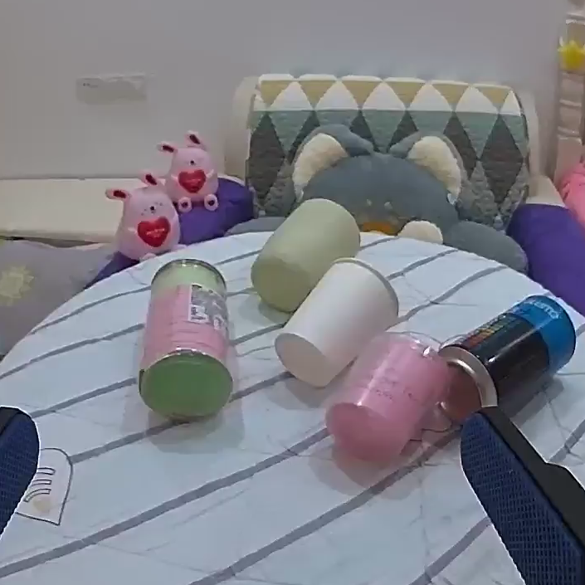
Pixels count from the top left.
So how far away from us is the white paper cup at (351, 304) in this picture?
~0.381 metres

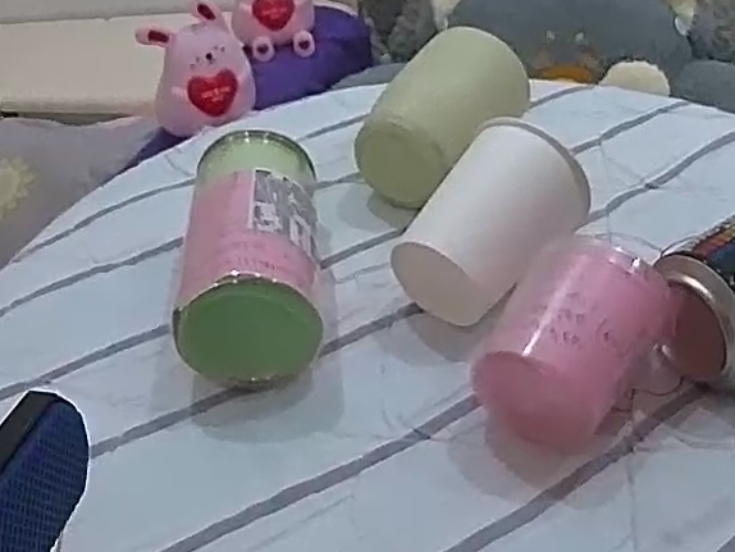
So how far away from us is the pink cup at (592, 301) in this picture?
~0.296 metres

